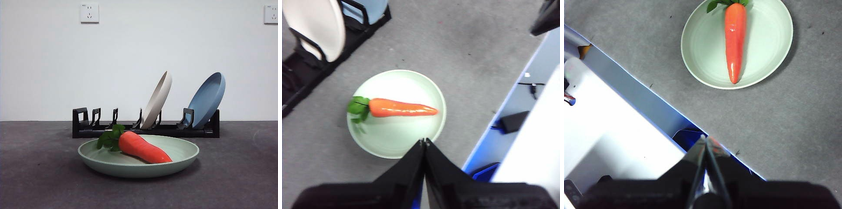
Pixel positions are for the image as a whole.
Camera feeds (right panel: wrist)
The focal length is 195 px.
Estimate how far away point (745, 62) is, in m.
0.35
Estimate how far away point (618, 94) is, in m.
0.48
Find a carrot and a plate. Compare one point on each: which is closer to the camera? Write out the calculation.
Carrot: at (735, 39), depth ≈ 33.4 cm
Plate: at (703, 57), depth ≈ 38.0 cm
Compare the depths: 33.4 < 38.0
Closer to the camera: carrot
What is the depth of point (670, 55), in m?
0.41
